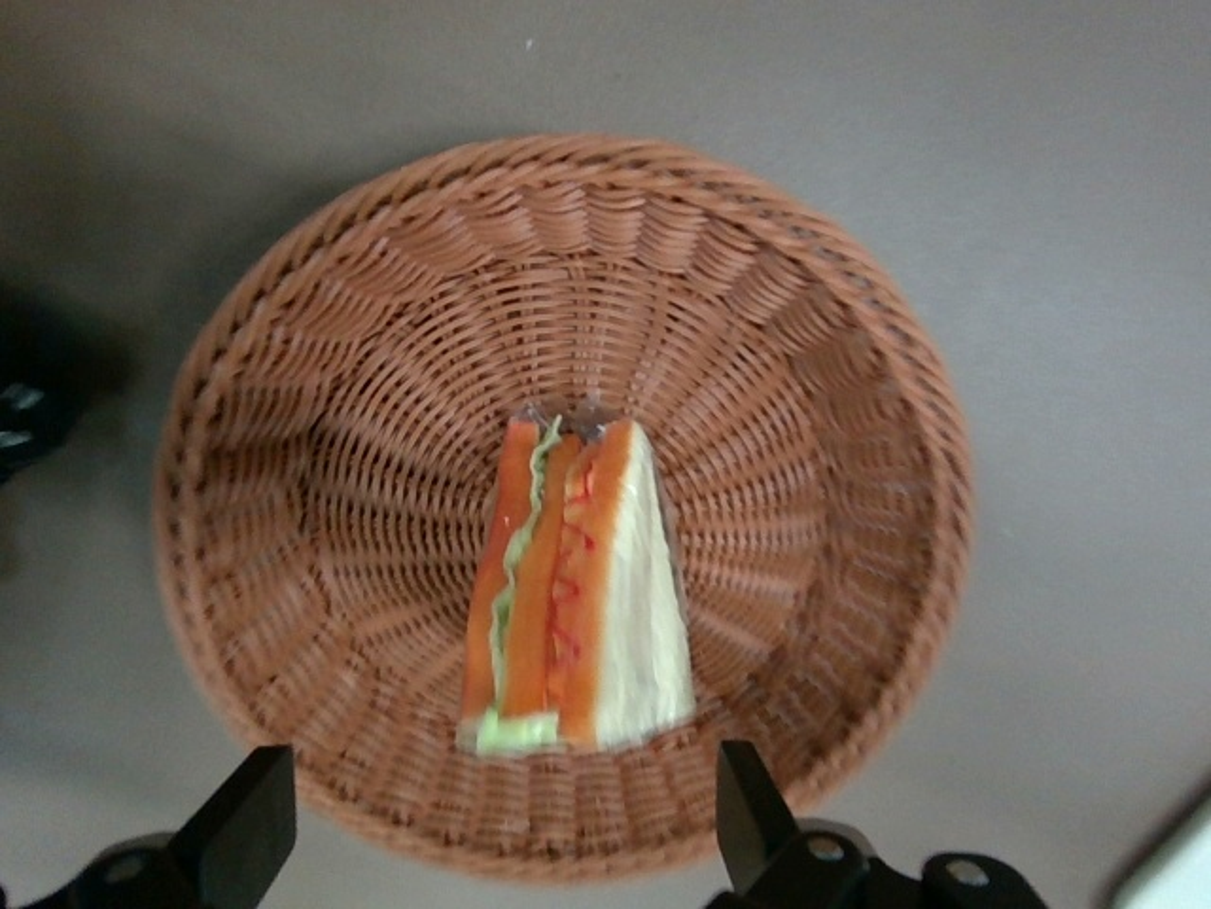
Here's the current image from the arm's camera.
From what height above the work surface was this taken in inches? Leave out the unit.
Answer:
11.4
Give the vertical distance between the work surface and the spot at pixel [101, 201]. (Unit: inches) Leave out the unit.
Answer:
0.0
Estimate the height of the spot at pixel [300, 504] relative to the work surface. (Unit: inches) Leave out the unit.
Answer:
0.7
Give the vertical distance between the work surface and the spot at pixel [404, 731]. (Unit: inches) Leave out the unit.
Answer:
1.0
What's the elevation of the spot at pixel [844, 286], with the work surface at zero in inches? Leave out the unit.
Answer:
1.5
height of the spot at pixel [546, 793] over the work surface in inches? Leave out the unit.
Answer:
1.1
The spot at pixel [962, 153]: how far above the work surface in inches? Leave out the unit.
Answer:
0.0
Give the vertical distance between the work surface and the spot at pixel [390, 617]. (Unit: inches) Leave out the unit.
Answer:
0.6
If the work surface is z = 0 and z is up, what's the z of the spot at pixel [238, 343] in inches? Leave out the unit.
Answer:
2.0
